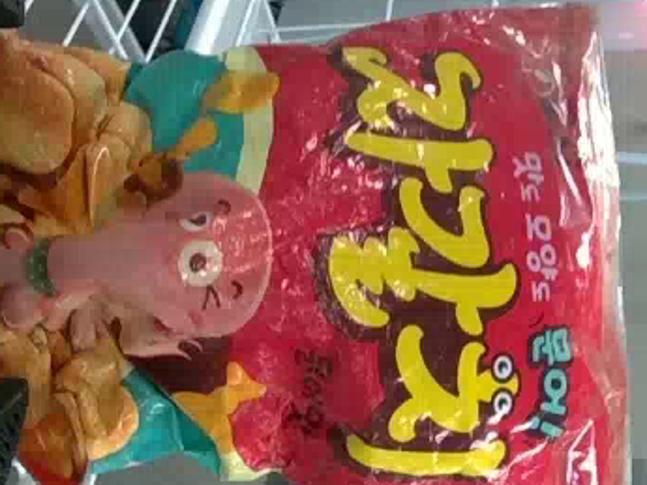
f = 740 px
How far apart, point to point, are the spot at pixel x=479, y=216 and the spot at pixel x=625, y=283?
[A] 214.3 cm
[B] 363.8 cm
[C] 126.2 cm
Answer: [C] 126.2 cm
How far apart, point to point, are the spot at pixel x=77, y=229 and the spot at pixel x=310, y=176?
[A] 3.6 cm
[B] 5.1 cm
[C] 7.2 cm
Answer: [C] 7.2 cm
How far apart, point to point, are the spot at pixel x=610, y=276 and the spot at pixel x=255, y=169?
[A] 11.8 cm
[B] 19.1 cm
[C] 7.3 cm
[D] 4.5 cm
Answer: [A] 11.8 cm
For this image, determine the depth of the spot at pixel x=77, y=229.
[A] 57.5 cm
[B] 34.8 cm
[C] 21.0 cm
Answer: [C] 21.0 cm
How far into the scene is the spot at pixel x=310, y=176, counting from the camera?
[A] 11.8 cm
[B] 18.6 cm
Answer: [B] 18.6 cm
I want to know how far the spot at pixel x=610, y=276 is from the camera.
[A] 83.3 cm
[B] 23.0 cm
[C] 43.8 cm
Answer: [B] 23.0 cm
